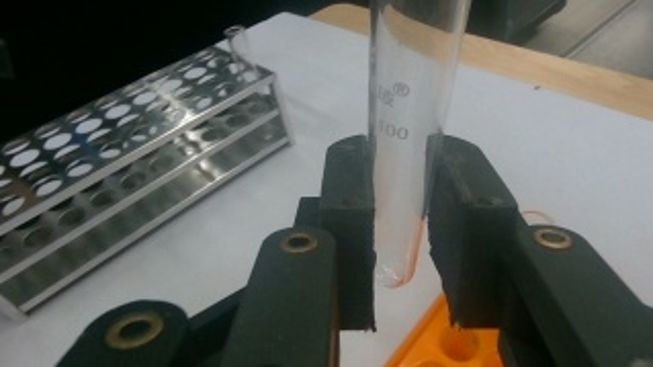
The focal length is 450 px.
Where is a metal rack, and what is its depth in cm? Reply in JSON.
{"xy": [60, 197], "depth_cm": 28.4}
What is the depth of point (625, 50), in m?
1.808
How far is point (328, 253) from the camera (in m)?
0.072
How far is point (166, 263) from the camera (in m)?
0.323
